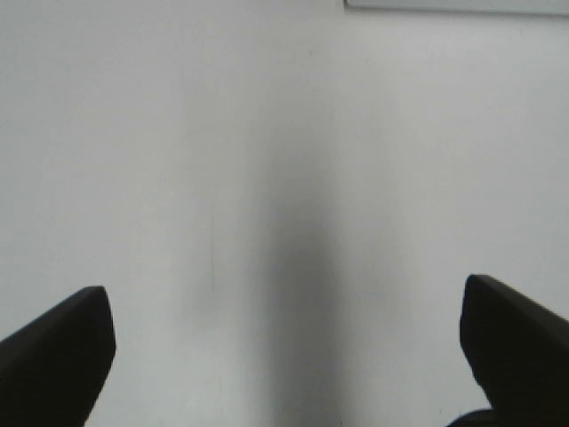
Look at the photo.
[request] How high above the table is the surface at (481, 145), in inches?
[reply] Approx. 0.0 in.
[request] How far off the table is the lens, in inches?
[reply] Approx. 12.8 in.
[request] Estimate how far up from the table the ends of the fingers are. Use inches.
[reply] Approx. 7.9 in.
